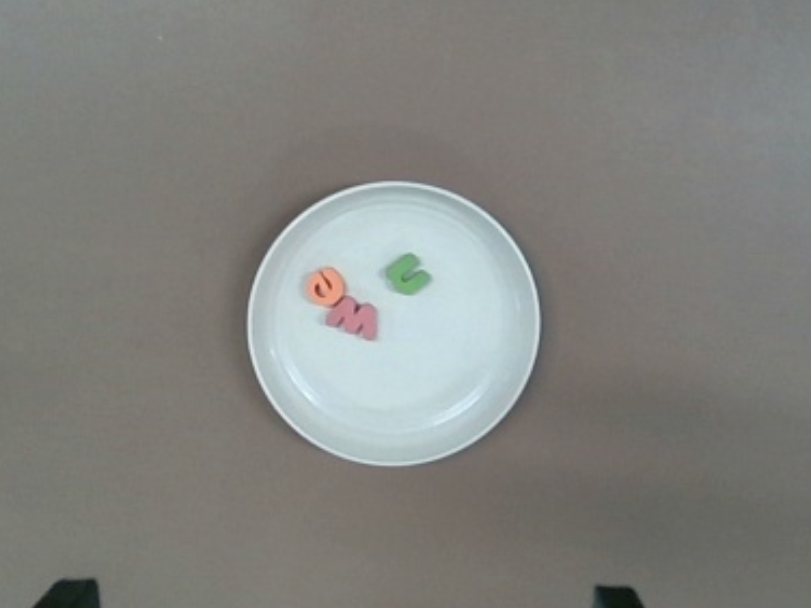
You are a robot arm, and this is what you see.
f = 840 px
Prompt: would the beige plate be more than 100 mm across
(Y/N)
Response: Y

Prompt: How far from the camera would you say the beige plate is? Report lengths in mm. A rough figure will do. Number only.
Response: 598

